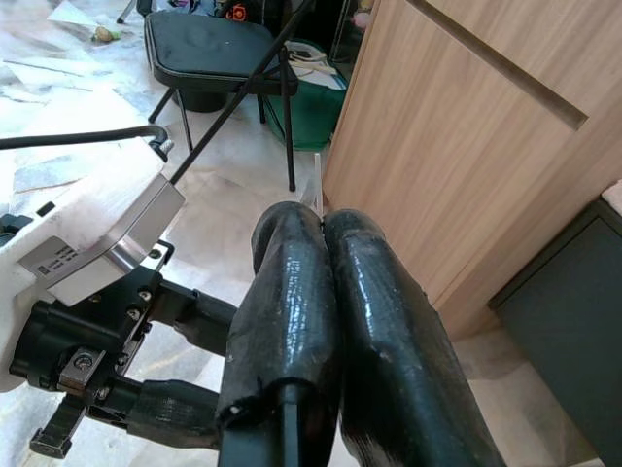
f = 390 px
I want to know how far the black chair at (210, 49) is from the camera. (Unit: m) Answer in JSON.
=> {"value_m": 1.072}
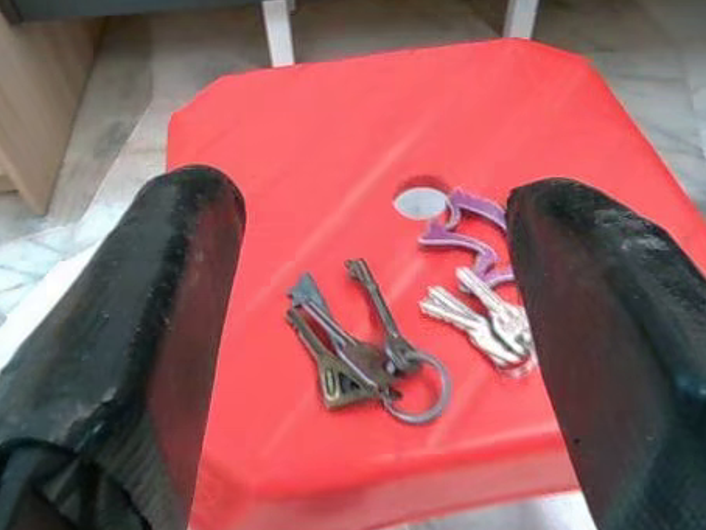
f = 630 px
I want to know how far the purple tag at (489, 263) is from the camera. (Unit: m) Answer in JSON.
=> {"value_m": 0.268}
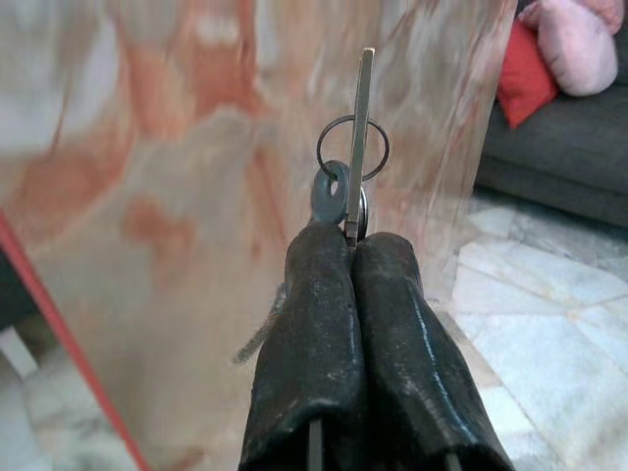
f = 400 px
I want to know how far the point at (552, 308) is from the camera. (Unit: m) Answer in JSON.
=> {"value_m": 1.109}
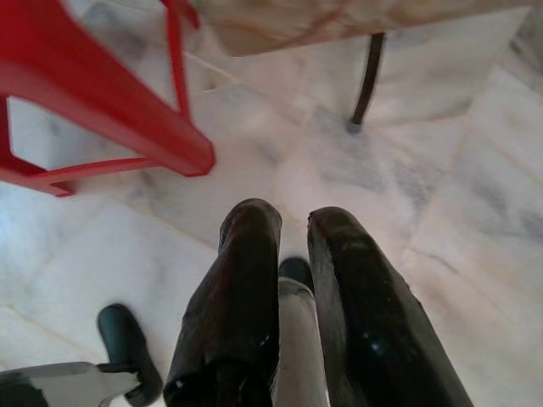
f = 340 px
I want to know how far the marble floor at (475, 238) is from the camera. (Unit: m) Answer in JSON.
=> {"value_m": 0.615}
